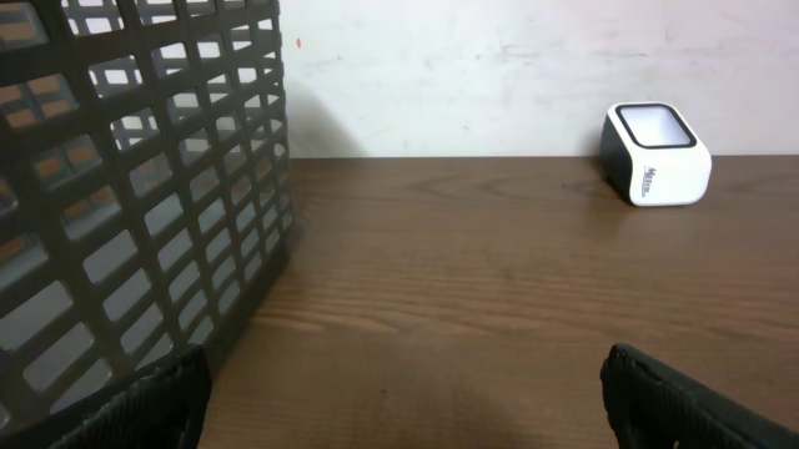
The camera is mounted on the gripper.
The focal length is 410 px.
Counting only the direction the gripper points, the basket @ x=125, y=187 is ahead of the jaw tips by 99 mm.
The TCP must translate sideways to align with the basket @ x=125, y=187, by 124 mm to the left.
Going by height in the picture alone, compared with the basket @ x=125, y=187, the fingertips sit lower.
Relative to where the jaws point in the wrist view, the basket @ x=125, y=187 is 8 mm up.
